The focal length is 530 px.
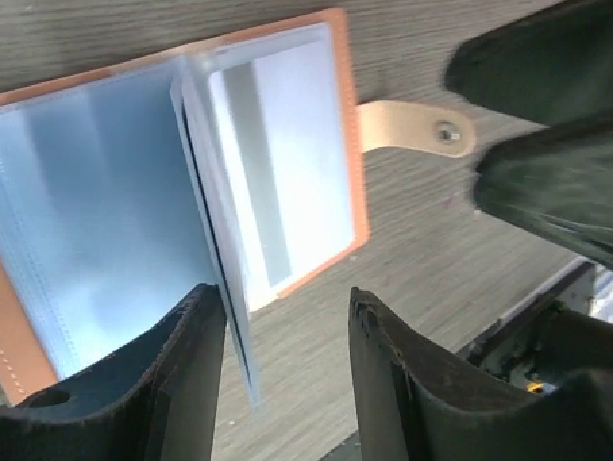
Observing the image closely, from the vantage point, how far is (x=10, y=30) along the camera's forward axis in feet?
0.441

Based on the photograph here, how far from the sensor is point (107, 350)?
0.558 feet

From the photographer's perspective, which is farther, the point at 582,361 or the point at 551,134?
the point at 582,361

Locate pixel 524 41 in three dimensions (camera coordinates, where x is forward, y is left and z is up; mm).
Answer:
(131, -54, 47)

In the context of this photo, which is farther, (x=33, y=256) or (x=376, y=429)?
(x=33, y=256)

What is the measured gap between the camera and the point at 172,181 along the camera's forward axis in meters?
0.170

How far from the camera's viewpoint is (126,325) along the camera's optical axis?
0.564 ft

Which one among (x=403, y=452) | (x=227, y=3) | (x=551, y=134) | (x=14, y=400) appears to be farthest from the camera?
(x=227, y=3)

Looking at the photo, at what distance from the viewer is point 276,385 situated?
0.240m

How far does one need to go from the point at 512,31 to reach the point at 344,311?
0.160 metres

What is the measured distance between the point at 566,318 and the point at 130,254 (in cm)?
36.3

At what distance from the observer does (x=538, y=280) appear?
421mm

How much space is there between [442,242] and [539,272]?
0.511 feet

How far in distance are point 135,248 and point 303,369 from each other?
0.115m

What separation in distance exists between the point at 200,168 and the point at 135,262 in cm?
3.7

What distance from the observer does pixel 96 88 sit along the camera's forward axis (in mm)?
149

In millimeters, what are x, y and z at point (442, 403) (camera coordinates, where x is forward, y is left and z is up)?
(64, -16, -21)

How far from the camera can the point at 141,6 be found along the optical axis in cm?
15.6

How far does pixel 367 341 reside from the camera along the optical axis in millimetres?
108

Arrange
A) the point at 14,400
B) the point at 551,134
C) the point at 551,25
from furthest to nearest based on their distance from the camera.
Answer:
the point at 14,400 > the point at 551,25 > the point at 551,134

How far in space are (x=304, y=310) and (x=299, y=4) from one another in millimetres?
127

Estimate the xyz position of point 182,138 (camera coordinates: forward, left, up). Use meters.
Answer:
(0.169, 0.039, 0.029)
